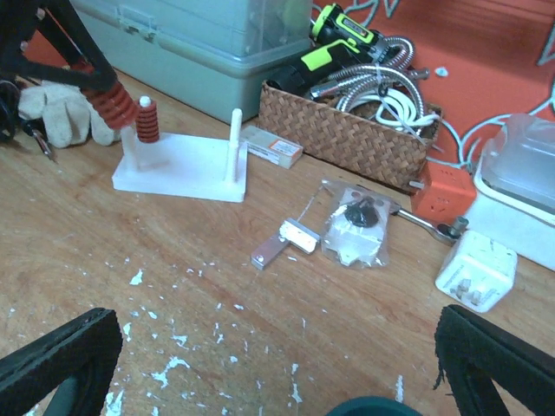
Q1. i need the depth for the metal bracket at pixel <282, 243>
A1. Approximately 374 millimeters.

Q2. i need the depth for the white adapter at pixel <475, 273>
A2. Approximately 333 millimeters.

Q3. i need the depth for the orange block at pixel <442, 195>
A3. Approximately 432 millimeters.

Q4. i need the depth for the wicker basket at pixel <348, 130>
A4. Approximately 475 millimeters.

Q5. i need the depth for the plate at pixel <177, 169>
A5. Approximately 431 millimeters.

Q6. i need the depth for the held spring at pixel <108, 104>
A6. Approximately 253 millimeters.

